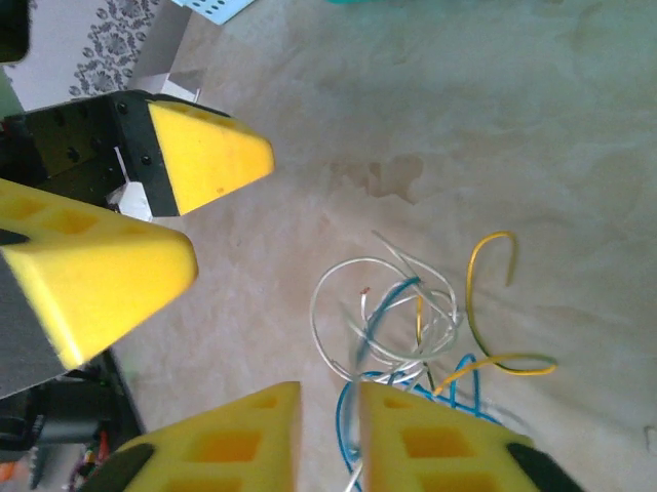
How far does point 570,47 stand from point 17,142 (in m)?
0.226

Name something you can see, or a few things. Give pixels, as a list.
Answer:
- blurred blue strand (359, 347)

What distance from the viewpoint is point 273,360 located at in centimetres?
26.3

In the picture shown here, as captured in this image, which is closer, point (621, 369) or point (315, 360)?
point (621, 369)

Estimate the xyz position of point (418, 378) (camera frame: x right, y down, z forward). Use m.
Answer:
(0.041, 0.059, 0.185)

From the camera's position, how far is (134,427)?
38.5 cm

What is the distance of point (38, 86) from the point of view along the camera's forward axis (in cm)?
56.9

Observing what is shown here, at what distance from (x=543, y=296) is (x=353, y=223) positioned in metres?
0.114

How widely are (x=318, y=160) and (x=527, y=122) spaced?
0.459 ft

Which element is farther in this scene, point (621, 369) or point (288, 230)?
point (288, 230)

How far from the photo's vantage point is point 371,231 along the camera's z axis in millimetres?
229

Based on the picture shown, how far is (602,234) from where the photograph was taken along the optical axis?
0.478 feet

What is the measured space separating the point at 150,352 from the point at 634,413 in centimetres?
39.6

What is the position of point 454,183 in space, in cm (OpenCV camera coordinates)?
(6.1, -3.2, 19.7)

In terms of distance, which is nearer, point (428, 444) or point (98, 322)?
point (428, 444)

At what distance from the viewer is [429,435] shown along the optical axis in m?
0.071

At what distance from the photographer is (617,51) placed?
15.7 cm

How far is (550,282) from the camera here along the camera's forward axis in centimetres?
15.4
